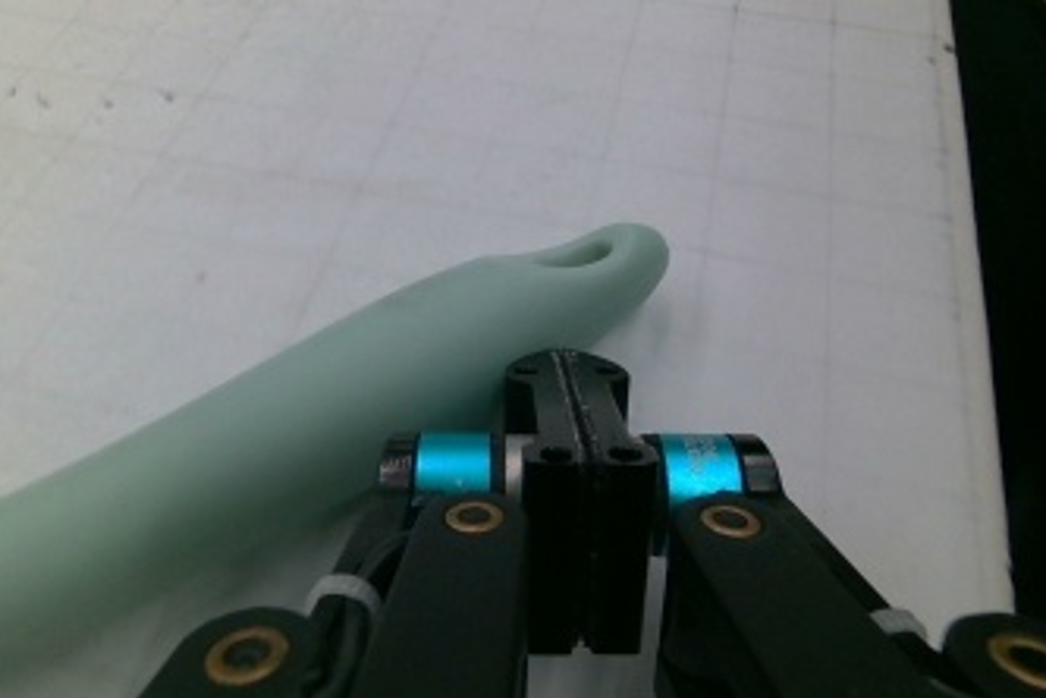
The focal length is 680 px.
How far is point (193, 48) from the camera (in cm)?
17.2
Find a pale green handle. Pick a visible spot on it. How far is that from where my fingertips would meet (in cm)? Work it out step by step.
Where the fingertips would meet: pixel (551, 422), depth ≈ 11.4 cm
Pale green handle: pixel (237, 470), depth ≈ 8.8 cm
Forward = object depth - fingertip depth = 8.8 - 11.4 = -2.6 cm
Right of the fingertips ≈ -4.3 cm
Down from the fingertips ≈ 0.5 cm
Distance = sqrt(forward^2 + right^2 + down^2) = sqrt((-2.6)^2 + (-4.3)^2 + 0.5^2) = 5.0 cm
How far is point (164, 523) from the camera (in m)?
0.086
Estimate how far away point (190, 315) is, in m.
0.132
